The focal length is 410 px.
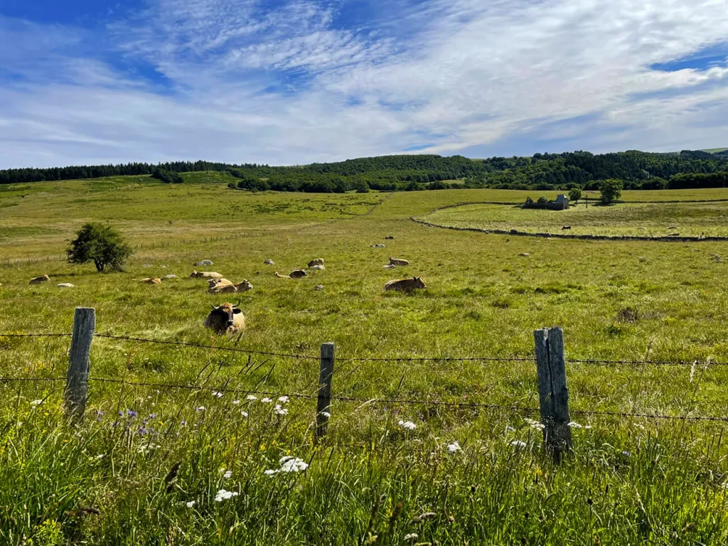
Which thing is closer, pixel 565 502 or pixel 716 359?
pixel 565 502

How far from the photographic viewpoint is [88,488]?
3.19 m

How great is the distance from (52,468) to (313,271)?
24326 mm

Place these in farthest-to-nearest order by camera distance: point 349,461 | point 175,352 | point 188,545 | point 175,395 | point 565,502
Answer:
point 175,352 > point 175,395 > point 349,461 > point 565,502 > point 188,545

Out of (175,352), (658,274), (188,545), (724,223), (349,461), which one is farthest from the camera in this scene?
(724,223)

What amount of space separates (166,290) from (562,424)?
20.5 meters

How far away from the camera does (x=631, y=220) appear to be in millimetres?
71375

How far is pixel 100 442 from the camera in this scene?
3.96 m

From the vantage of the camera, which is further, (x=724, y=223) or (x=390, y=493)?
(x=724, y=223)

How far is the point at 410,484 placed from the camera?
11.0 ft

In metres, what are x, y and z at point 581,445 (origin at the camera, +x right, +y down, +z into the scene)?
(2.69, 2.13, 5.12)

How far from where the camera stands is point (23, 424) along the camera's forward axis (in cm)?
404

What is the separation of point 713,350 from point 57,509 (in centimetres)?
1306

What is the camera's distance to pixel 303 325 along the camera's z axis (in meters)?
14.1

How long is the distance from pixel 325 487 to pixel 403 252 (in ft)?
118

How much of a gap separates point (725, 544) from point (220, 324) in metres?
12.3

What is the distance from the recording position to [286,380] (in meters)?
8.75

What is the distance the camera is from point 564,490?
3541 millimetres

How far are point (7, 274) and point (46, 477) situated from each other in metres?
34.8

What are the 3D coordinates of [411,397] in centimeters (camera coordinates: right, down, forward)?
(93, 242, 803)

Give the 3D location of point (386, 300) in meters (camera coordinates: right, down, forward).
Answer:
(0.96, 1.18, 17.78)

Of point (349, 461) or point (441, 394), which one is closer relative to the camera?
point (349, 461)

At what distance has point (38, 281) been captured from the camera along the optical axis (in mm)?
24906
